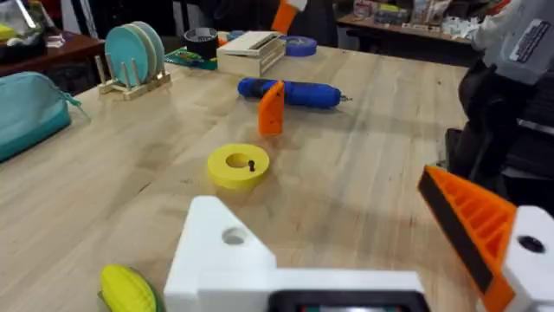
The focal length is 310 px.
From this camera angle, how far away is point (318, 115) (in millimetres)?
603

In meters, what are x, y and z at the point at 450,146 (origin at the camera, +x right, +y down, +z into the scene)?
(0.279, -0.019, 0.500)

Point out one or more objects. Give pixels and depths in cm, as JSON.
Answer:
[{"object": "empty white holder", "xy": [230, 251], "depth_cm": 12.3}]

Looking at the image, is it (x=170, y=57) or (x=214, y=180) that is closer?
(x=214, y=180)

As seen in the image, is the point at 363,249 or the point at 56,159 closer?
the point at 363,249

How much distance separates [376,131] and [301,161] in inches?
6.64

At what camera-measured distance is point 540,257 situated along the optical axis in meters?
0.133

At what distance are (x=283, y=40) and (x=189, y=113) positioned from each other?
406 millimetres

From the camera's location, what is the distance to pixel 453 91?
2.323 feet

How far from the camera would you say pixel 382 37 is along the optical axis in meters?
1.984

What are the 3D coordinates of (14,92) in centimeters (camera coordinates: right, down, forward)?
(-39.2, -10.1, 47.5)

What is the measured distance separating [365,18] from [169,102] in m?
1.874

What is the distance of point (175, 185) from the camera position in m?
0.433

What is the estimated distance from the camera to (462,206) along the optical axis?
18.1cm

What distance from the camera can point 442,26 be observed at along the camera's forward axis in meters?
1.816

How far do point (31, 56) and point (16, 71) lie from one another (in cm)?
9.6

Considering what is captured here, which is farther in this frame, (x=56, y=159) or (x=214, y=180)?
(x=56, y=159)

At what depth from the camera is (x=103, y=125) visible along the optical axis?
0.558 meters
